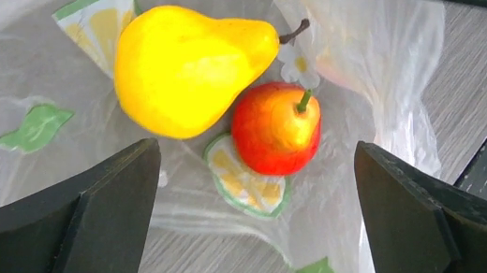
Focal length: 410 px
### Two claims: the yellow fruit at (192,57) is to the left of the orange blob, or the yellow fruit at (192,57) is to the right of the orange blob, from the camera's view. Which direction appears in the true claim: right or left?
Left

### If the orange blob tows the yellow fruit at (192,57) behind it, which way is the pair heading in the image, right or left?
Right

